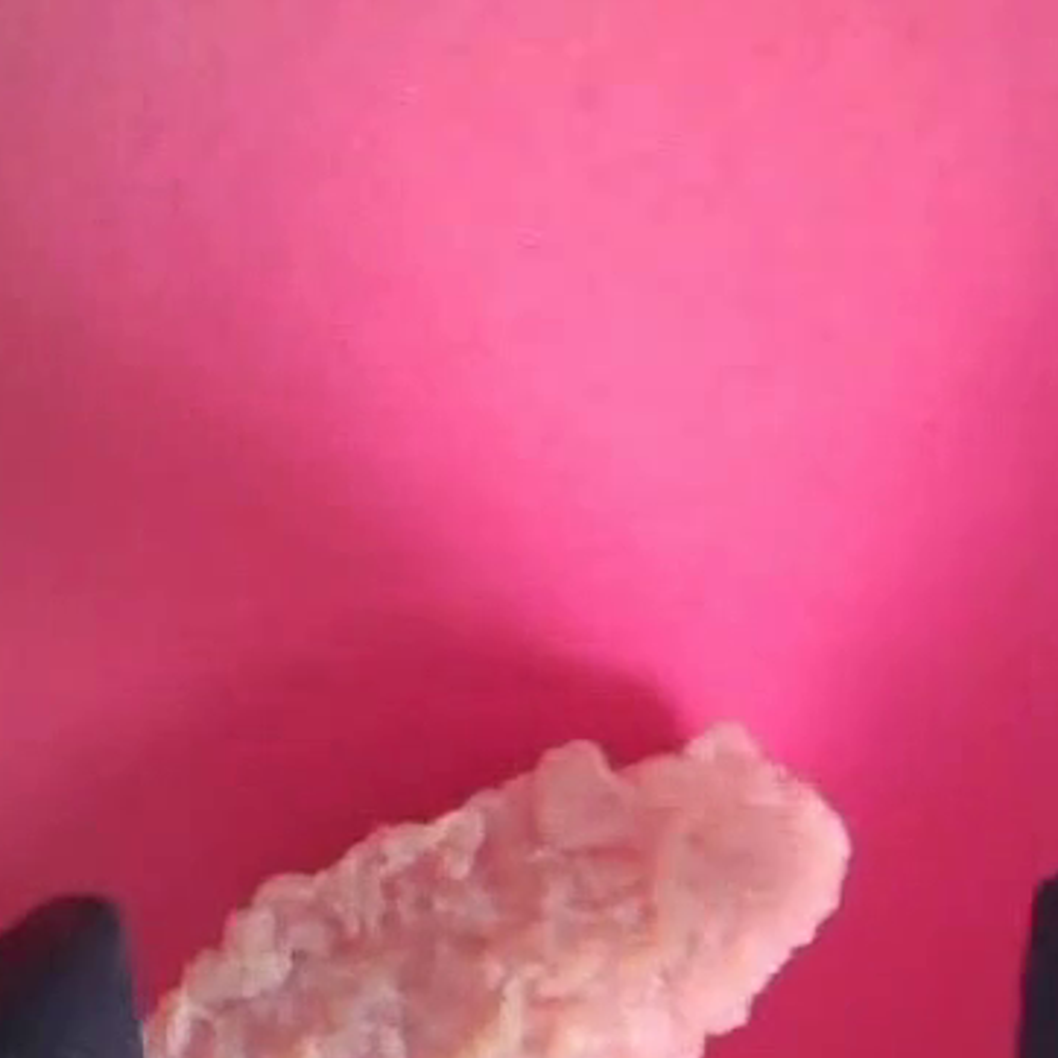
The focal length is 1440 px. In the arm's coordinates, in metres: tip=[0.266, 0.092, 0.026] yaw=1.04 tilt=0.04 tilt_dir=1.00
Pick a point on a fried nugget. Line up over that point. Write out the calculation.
Fried nugget: pixel (504, 968)
Going straight down, the gripper lands at: (565, 876)
Error right in the image ≈ -0.006 m
Error up in the image ≈ -0.008 m
Image right, in the arm's axes = (cos(yaw), sin(yaw)) = (cos(1.04), sin(1.04)) = (0.506, 0.862)
Image up, in the arm's axes = (-sin(yaw), cos(yaw)) = (-0.862, 0.506)
Move = error right × image right + error up × image up = -0.006 × (0.506, 0.862) + (-0.008) × (-0.862, 0.506) = (0.004, -0.009) m
Target = tip + move = (0.266, 0.092) + (0.004, -0.009) = (0.270, 0.083) m
Distance to move = √(0.004² + (-0.009)²) = 0.010 m
Already lined up (within 0.02 m)? 0.010 < 0.02, so yes
